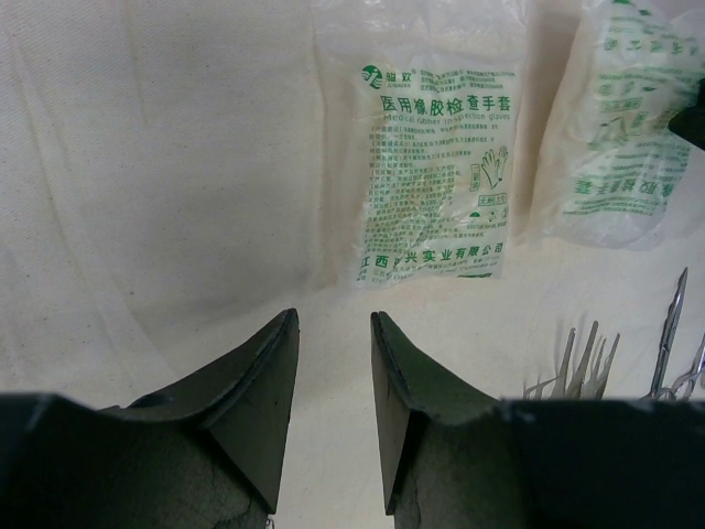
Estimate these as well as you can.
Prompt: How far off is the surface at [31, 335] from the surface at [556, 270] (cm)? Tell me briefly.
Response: From the surface at [556, 270] to the surface at [31, 335] it is 24.8 centimetres.

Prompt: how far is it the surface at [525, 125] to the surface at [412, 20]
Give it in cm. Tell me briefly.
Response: The estimated distance from the surface at [412, 20] to the surface at [525, 125] is 7.2 centimetres.

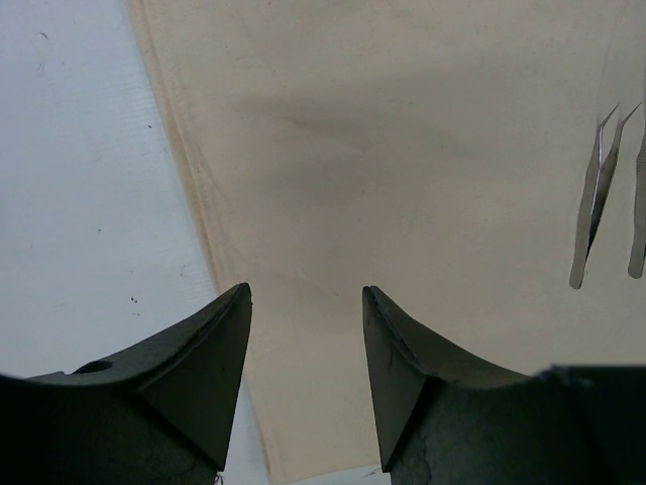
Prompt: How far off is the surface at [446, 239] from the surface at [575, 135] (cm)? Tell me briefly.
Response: From the surface at [575, 135] to the surface at [446, 239] it is 9.6 centimetres.

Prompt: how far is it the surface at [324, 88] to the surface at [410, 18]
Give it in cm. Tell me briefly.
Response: The estimated distance from the surface at [410, 18] to the surface at [324, 88] is 5.8 centimetres.

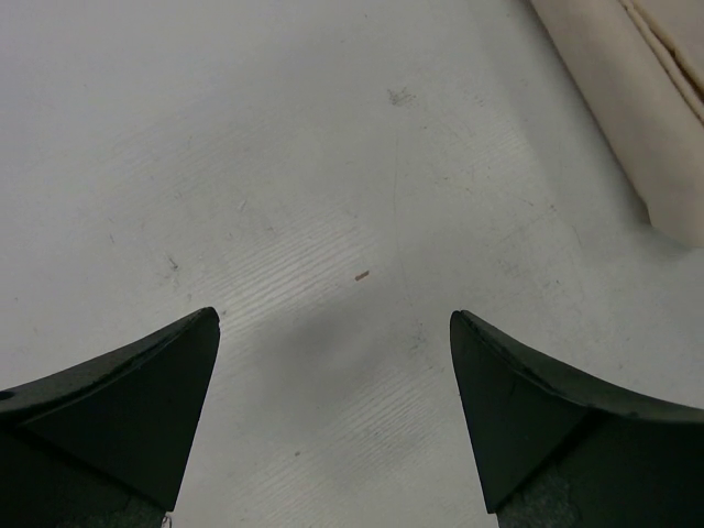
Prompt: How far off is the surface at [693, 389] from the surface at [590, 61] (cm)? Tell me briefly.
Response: From the surface at [590, 61] to the surface at [693, 389] it is 24.2 centimetres.

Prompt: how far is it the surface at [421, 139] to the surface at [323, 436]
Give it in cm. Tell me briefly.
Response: The estimated distance from the surface at [323, 436] to the surface at [421, 139] is 21.3 centimetres.

